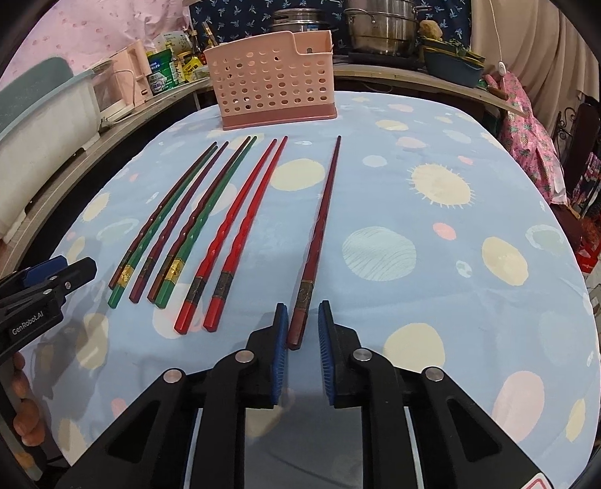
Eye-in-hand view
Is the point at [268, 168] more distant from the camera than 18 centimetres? Yes
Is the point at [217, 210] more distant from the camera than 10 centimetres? Yes
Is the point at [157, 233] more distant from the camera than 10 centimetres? Yes
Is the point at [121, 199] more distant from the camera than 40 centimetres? No
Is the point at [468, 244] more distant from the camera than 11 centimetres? Yes
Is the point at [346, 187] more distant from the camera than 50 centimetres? No
